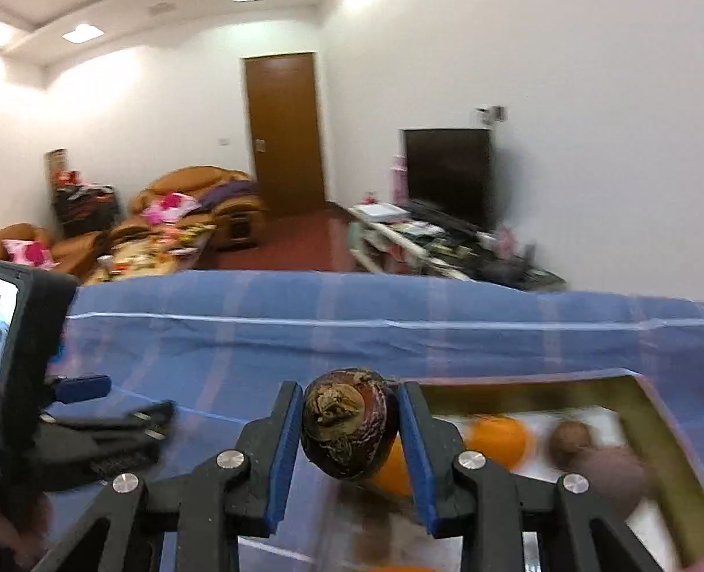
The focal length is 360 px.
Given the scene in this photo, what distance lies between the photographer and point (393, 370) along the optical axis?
26.5 centimetres

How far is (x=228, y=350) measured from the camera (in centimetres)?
30.4

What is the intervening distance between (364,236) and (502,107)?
4.244 feet

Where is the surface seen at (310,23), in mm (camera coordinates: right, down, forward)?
(-499, -3273, 3519)

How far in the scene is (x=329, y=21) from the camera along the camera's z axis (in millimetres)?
3198

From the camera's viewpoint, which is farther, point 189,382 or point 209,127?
point 209,127

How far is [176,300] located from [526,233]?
56.24 inches

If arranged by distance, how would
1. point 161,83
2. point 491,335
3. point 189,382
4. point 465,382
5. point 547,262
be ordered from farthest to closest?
point 161,83
point 547,262
point 189,382
point 491,335
point 465,382

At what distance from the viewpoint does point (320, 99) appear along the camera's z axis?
12.898 feet

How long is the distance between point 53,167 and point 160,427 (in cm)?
466.6

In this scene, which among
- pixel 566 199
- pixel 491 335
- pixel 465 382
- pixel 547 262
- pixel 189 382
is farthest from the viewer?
pixel 547 262

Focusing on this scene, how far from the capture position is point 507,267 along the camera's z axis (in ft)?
3.894

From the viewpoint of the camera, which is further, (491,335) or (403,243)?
(403,243)

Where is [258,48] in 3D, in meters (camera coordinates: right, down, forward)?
(-1.105, -2.877, 3.471)

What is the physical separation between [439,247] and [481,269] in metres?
0.299

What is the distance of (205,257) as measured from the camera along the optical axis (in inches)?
79.57

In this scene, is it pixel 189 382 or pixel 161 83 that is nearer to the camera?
pixel 189 382

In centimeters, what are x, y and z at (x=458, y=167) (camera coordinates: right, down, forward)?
(49.5, -55.2, 153.6)

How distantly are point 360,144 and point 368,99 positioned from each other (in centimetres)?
49.3

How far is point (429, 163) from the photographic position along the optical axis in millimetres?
1767

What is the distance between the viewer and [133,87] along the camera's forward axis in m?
3.137

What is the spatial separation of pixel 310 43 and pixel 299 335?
4.532 metres

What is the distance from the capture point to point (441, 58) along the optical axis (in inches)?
65.13
